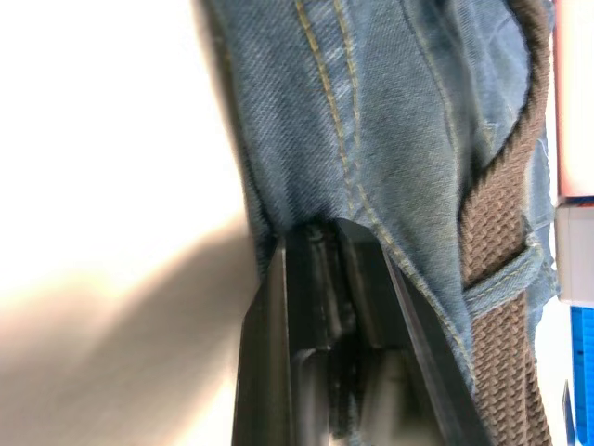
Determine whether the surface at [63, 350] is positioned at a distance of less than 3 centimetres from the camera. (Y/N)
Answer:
N
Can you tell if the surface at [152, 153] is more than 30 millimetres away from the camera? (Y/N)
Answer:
Y
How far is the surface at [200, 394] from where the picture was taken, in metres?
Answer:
approx. 0.081 metres
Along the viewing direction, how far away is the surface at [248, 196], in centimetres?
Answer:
approx. 8.6 centimetres
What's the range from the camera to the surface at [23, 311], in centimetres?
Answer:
approx. 5.8 centimetres
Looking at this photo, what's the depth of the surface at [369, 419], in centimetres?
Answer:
approx. 6.3 centimetres
